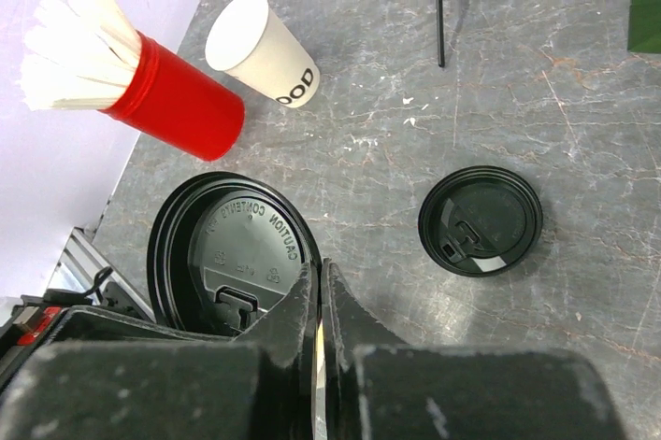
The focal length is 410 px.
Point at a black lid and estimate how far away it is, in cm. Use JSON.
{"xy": [480, 217], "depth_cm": 32.8}
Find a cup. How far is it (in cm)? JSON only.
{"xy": [256, 51], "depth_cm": 39.8}
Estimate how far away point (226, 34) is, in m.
0.42
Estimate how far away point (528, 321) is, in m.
0.29
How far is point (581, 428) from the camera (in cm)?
3.0
